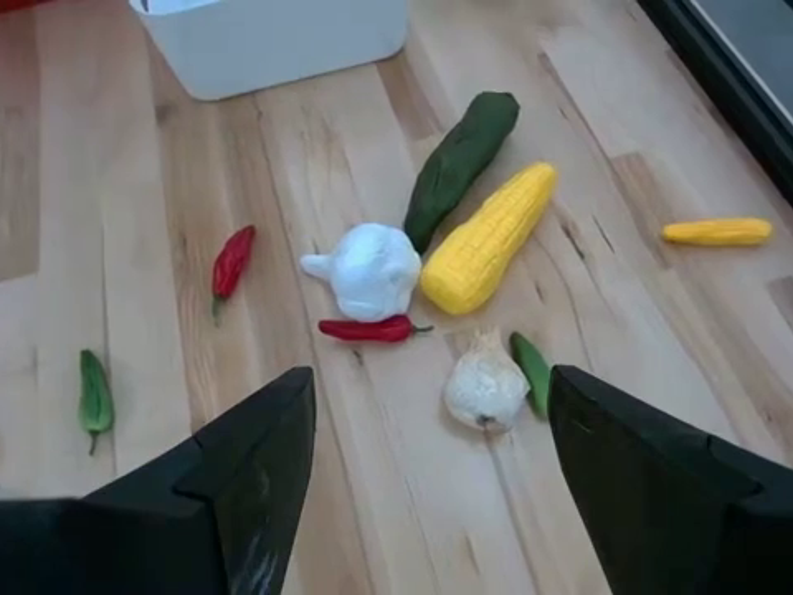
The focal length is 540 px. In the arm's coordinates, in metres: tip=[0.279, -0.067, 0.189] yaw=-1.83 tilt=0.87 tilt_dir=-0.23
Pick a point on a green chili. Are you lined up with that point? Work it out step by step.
Green chili: at (93, 394)
Going straight down, the gripper lands at: (419, 518)
Offset right in the picture ~ -0.184 m
Offset up in the picture ~ 0.065 m
Picture right, in the arm's axes = (cos(yaw), sin(yaw)) = (cos(-1.83), sin(-1.83)) = (-0.256, -0.967)
Picture up, in the arm's axes = (-sin(yaw), cos(yaw)) = (0.967, -0.256)
Move = offset right * picture right + offset up * picture up = -0.184 * (-0.256, -0.967) + 0.065 * (0.967, -0.256) = (0.110, 0.161) m
Goal = tip + move = (0.279, -0.067) + (0.110, 0.161) = (0.389, 0.094) m
Length of the move = sqrt(0.110**2 + 0.161**2) = 0.195 m
Lined up (within 0.02 m)? 0.195 >= 0.02, so no
